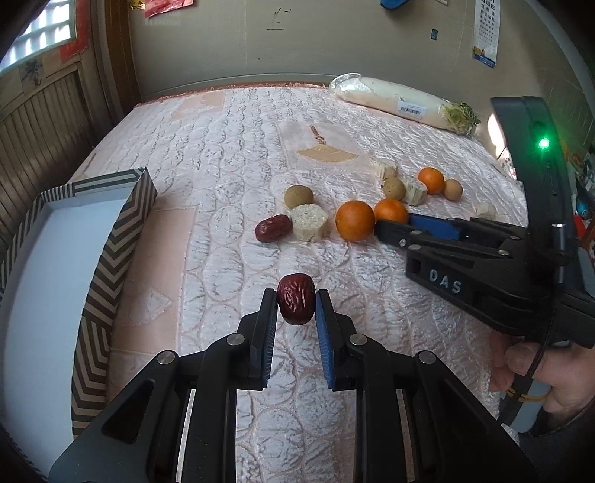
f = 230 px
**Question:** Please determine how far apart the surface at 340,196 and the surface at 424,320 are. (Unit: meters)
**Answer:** 0.136 meters

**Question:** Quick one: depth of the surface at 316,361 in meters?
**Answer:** 0.127 meters

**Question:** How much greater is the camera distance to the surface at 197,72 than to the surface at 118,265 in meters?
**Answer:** 0.386 meters

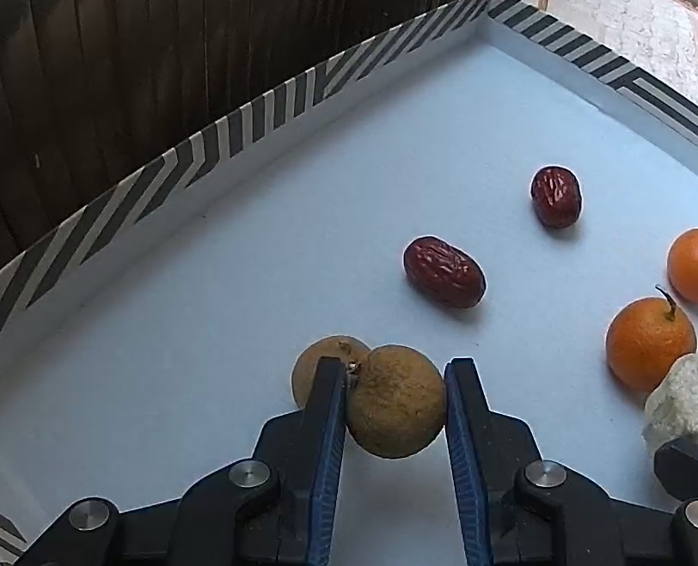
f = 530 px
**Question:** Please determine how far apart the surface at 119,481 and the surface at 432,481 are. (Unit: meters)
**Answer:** 0.087 meters

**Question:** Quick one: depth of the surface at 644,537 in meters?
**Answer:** 0.064 meters

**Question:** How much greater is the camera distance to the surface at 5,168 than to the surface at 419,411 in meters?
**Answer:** 0.087 meters

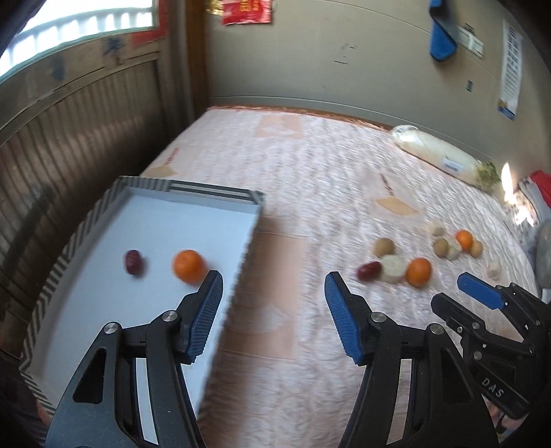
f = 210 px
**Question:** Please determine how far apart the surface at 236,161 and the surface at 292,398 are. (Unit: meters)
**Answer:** 0.330 meters

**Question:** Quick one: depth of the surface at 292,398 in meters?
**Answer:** 0.129 meters

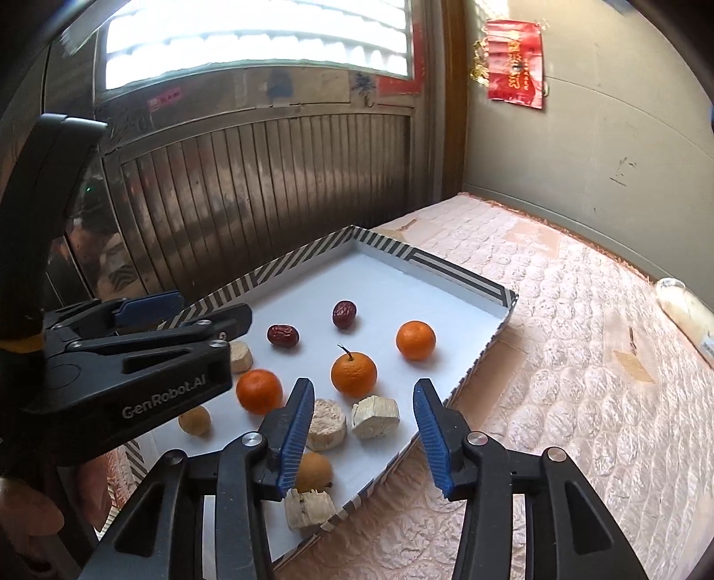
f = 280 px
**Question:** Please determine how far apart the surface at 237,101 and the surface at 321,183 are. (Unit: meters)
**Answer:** 0.222 meters

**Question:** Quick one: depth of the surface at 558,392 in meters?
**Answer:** 0.186 meters

